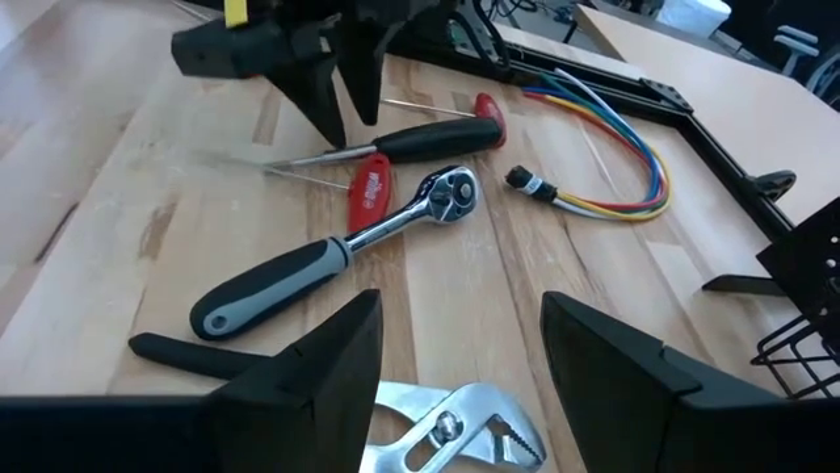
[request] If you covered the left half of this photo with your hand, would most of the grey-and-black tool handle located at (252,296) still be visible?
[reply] No
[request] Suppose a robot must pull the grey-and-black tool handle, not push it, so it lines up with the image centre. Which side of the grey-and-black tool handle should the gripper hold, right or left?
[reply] Right
